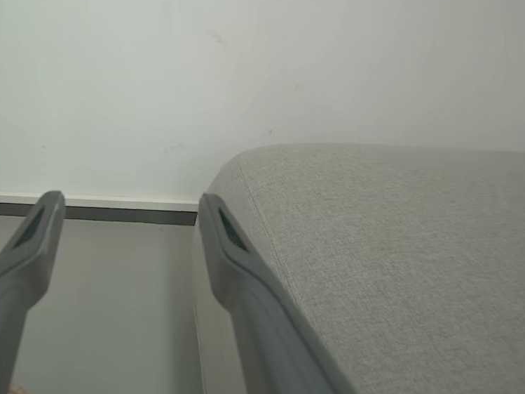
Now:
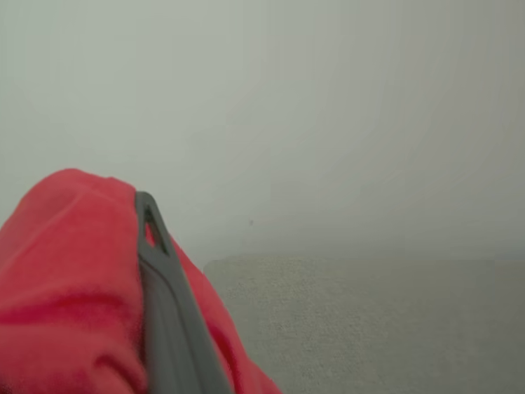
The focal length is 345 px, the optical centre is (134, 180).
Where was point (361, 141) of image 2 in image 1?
[388, 40]
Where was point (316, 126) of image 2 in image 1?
[344, 23]
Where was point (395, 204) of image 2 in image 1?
[415, 109]
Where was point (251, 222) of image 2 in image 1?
[271, 128]
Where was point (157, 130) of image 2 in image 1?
[180, 28]
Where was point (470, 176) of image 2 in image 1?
[491, 80]
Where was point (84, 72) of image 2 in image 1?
out of view
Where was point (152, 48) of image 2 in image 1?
out of view
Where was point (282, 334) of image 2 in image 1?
[322, 197]
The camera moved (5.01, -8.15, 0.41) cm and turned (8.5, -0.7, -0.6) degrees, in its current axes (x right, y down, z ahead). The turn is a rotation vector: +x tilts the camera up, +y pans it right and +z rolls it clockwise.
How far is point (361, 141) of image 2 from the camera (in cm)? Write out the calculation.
Same point in image 1: (388, 40)
Lens distortion: too large to triangulate
Depth ~ 60.9 cm
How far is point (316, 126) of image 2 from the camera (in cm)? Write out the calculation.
Same point in image 1: (344, 23)
Lens distortion: too large to triangulate
Depth ~ 60.7 cm
